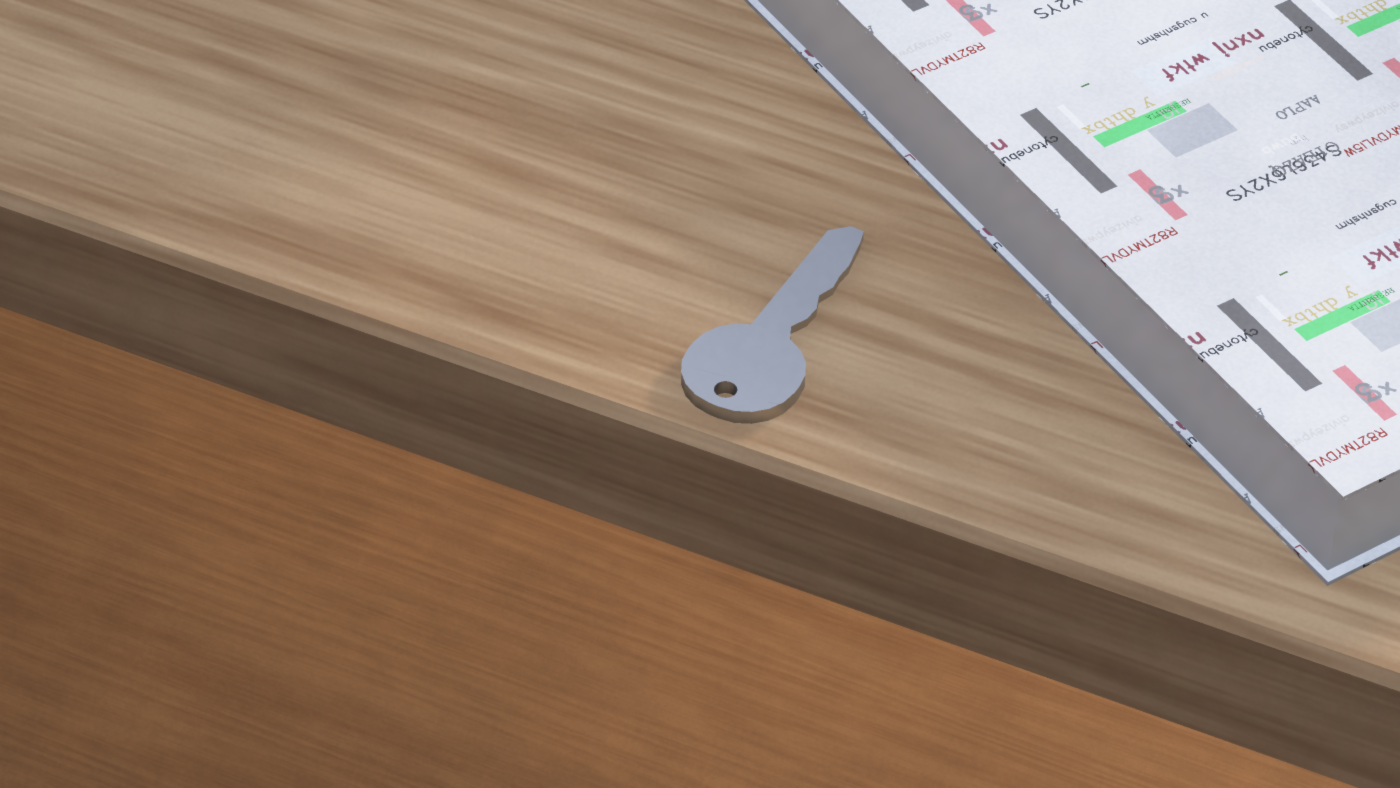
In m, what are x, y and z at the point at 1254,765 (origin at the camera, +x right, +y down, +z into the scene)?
(0.211, 0.141, 1.720)

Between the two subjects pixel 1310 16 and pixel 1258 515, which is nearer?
pixel 1258 515

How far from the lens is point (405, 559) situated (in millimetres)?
1785

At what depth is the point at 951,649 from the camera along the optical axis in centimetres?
175.8

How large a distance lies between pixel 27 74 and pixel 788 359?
0.156m

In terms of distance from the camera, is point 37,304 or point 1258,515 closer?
point 1258,515

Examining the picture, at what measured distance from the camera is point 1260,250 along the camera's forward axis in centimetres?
76.8

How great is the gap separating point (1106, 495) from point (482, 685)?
99.9 centimetres

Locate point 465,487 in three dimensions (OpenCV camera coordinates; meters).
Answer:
(-0.094, 0.038, 1.813)

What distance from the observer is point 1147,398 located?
77.1cm

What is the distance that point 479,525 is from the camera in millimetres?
1799

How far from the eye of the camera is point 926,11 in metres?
0.810

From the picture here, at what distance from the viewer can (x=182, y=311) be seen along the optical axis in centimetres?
80.0

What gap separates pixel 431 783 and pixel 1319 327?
983 mm

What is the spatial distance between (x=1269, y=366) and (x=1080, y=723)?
3.262 ft

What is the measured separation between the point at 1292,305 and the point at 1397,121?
52 mm

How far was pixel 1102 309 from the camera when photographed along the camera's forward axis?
0.775 meters

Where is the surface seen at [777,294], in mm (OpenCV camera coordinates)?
(13, -17, 785)

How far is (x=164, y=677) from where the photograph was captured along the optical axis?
1.738 meters

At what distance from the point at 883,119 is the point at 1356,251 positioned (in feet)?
0.315
